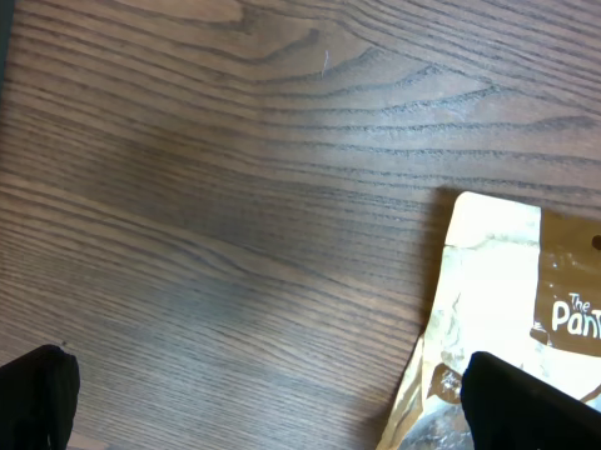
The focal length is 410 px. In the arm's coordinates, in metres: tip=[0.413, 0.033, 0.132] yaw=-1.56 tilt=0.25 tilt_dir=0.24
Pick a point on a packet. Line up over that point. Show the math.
Packet: pixel (549, 301)
Where the gripper would land: (279, 233)
Offset right in the image ≈ 0.130 m
Offset up in the image ≈ -0.020 m
Image right, in the arm's axes = (cos(yaw), sin(yaw)) = (cos(-1.56), sin(-1.56)) = (0.011, -1.000)
Image up, in the arm's axes = (-sin(yaw), cos(yaw)) = (1.000, 0.011)
Move = offset right · image right + offset up · image up = 0.130 · (0.011, -1.000) + (-0.020) · (1.000, 0.011) = (-0.019, -0.130) m
Goal = tip + move = (0.413, 0.033) + (-0.019, -0.130) = (0.394, -0.097) m
Distance to move = √((-0.019)² + (-0.130)²) = 0.131 m
Lined up to begin with (within 0.02 m)? 0.131 ≥ 0.02, so no
